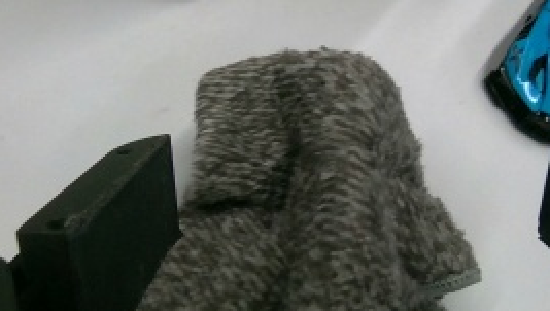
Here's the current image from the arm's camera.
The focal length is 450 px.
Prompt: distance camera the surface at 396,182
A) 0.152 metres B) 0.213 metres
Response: A

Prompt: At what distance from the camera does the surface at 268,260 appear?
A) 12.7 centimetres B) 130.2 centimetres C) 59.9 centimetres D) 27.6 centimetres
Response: A

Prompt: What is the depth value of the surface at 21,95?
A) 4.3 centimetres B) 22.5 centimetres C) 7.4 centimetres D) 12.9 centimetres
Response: B

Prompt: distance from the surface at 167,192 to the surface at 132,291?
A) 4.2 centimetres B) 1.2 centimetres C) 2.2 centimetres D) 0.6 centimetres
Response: C

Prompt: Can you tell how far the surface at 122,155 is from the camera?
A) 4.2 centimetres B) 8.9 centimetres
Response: B

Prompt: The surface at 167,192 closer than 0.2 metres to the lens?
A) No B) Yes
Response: B

